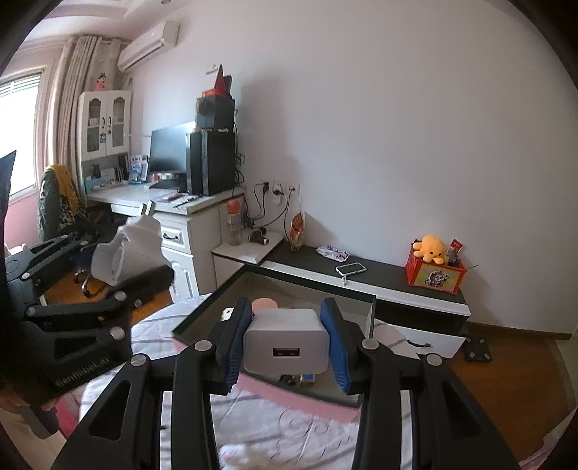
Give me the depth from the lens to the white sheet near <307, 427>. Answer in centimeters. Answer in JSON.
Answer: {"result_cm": 21.5}
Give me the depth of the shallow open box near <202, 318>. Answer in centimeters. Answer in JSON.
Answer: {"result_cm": 34.6}
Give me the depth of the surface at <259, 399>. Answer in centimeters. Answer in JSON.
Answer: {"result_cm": 25.3}
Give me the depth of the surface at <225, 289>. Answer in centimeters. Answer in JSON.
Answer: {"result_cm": 41.1}
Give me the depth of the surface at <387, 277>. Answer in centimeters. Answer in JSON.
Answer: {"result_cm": 110.3}
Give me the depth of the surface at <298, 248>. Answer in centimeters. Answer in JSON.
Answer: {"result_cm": 134.9}
